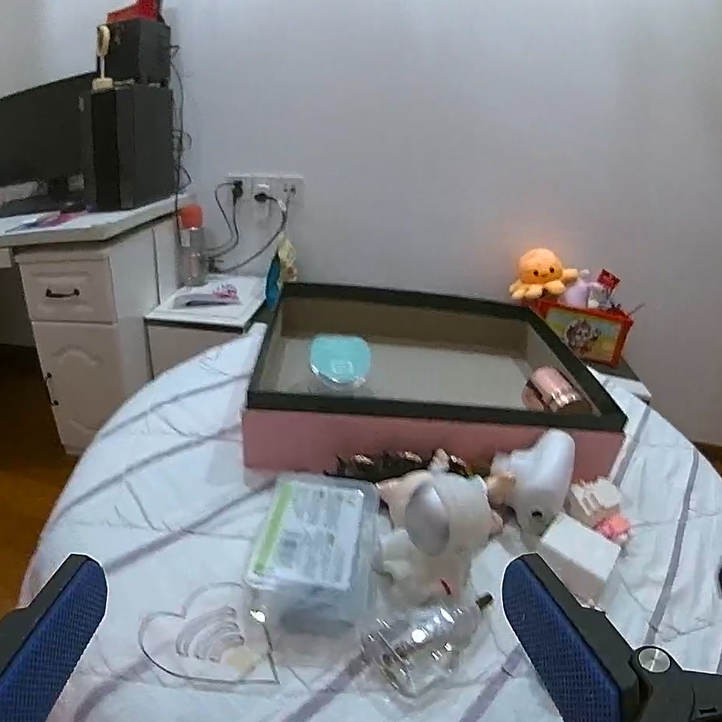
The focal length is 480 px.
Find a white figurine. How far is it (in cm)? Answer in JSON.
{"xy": [452, 520], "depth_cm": 21.3}
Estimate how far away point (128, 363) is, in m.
1.249
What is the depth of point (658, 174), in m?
1.073
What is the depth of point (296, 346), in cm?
48.9
